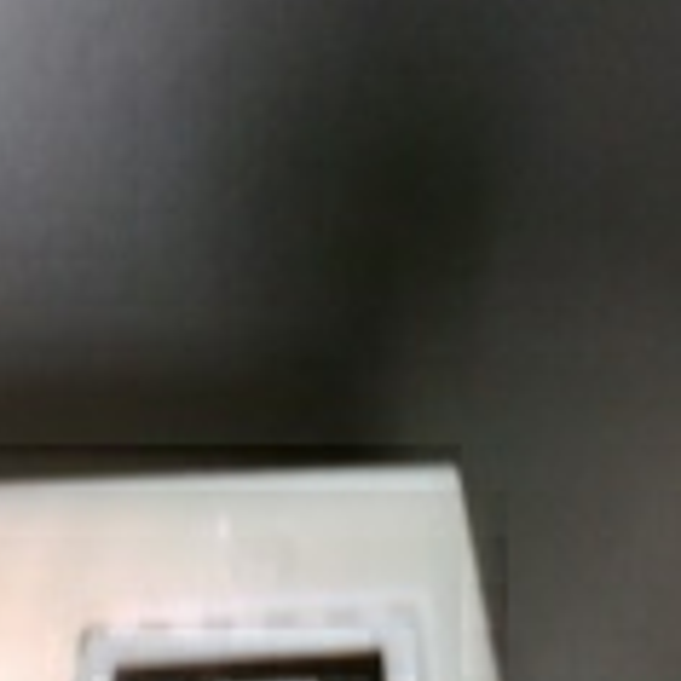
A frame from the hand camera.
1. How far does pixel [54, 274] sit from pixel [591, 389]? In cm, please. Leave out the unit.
6.0
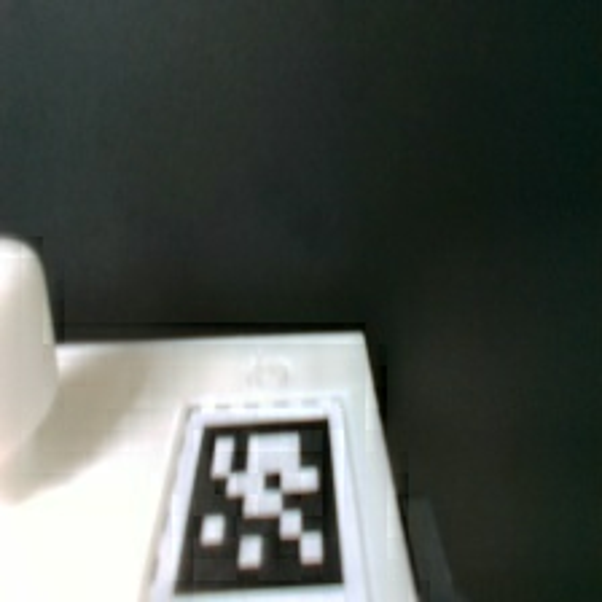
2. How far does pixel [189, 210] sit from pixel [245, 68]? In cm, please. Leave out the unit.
2.1
